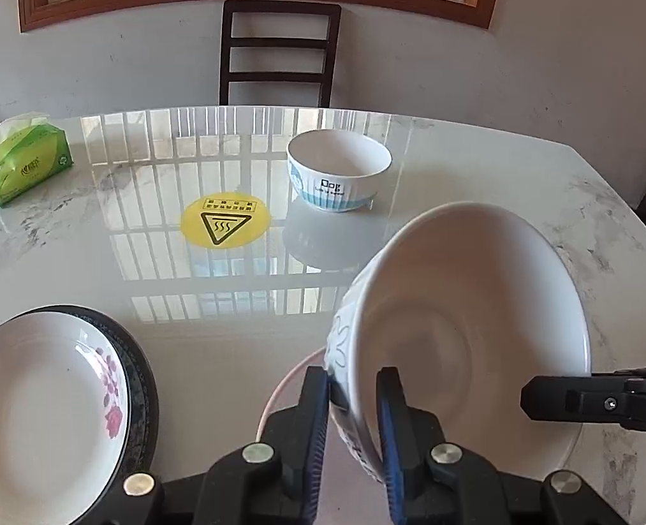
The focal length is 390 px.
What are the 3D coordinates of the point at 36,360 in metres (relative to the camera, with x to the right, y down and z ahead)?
(-0.225, 0.073, 0.238)

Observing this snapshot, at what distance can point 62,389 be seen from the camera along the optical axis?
234mm

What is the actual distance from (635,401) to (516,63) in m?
1.441

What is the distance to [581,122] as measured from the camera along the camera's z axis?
4.445ft

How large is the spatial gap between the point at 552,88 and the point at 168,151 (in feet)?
4.691

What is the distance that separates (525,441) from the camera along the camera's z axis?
140 millimetres

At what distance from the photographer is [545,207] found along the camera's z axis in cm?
50.8

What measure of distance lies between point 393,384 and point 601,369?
0.330 m

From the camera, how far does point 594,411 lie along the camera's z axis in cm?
11.1

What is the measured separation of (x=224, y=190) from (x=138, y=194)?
108 mm

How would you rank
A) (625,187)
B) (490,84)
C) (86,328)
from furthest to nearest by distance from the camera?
(625,187)
(490,84)
(86,328)

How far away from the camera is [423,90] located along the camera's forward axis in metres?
1.220

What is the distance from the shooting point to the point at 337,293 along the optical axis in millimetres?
348

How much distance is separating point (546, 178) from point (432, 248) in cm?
55.5

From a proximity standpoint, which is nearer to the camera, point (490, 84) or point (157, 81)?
point (157, 81)

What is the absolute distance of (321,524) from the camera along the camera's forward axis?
19.9cm

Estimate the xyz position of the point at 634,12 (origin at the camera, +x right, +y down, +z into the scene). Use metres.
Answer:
(1.246, -1.052, 0.962)

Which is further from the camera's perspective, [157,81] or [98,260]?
[157,81]

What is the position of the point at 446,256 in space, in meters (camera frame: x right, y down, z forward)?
(0.051, -0.003, 0.158)

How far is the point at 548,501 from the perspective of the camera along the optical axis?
0.178 ft

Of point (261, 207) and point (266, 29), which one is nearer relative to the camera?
point (261, 207)

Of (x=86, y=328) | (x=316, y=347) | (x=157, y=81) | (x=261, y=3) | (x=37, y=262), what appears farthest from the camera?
(x=157, y=81)

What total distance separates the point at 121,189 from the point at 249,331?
0.273 metres
